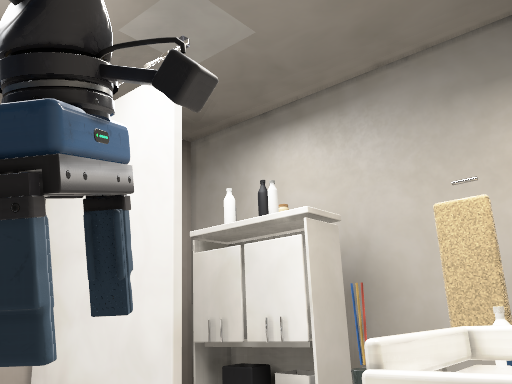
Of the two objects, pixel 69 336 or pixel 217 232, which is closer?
pixel 69 336

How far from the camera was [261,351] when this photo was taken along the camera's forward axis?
291.0 centimetres

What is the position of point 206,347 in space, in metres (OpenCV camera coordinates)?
(-0.313, 0.984, 2.914)

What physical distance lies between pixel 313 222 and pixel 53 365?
1.69 metres

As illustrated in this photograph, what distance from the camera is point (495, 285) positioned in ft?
5.63

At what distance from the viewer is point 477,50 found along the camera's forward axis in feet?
8.84

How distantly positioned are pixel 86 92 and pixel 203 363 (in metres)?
2.85

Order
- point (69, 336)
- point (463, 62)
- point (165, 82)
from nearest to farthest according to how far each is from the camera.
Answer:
1. point (165, 82)
2. point (69, 336)
3. point (463, 62)

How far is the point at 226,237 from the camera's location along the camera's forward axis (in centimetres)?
310.4

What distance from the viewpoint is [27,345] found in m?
0.23

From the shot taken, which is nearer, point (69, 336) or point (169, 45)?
point (69, 336)

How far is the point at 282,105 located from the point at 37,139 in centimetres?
344.1

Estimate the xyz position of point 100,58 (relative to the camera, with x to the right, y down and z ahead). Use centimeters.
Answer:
(-9.3, -8.0, 27.6)

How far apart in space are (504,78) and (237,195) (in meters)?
2.04

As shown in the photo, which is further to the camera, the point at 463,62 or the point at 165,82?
the point at 463,62

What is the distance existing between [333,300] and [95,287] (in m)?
2.32

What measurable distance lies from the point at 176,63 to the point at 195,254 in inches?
109.09

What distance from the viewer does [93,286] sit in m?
0.33

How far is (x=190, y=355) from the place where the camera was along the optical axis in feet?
12.29

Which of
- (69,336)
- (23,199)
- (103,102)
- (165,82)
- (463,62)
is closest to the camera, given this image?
(23,199)

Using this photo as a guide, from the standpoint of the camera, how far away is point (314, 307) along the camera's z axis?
236.8cm

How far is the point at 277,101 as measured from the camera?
352.8 cm

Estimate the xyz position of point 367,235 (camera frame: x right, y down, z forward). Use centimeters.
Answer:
(71.1, 27.8, 293.8)
